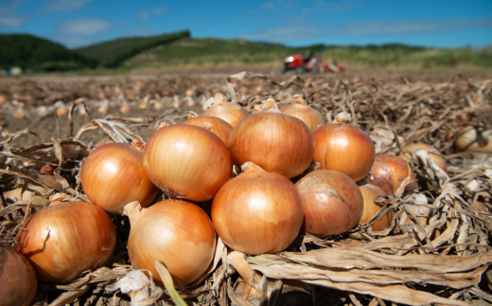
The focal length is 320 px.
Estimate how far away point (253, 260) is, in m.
0.271
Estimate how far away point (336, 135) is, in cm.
29.9
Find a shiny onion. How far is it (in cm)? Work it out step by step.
Position in the image: (67, 241)
Endpoints: (22, 253), (114, 226)
Apparent size = √((114 - 22)² + (253 - 226)²) = 96 px
Actual size ≈ 8.0 cm
Distance = focal length · actual size / apparent size = 320 · 8.0 / 96 = 26.7 cm
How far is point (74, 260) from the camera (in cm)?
26.8
